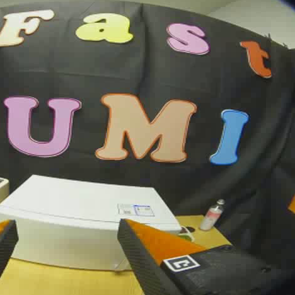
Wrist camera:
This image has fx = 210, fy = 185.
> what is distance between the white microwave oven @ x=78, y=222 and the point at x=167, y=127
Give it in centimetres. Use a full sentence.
A string stretched from the white microwave oven @ x=78, y=222 to the point at x=167, y=127 would measure 52.9 cm.
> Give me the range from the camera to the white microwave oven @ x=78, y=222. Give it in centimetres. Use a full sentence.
The white microwave oven @ x=78, y=222 has a depth from the camera of 37.0 cm.
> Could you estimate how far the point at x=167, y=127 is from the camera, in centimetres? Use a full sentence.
The camera's distance to the point at x=167, y=127 comes out to 77.8 cm.
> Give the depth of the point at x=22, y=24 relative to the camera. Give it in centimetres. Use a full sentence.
The image puts the point at x=22, y=24 at a depth of 59.5 cm.
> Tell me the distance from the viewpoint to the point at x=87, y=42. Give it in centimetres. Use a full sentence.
The distance between the lens and the point at x=87, y=42 is 66.3 cm.
